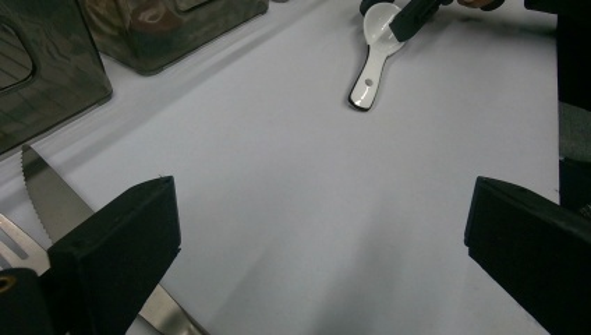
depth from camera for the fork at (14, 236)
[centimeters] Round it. around 13 centimetres
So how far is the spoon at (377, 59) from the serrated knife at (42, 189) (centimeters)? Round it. around 23 centimetres
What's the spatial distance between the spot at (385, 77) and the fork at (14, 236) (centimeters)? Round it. around 25 centimetres
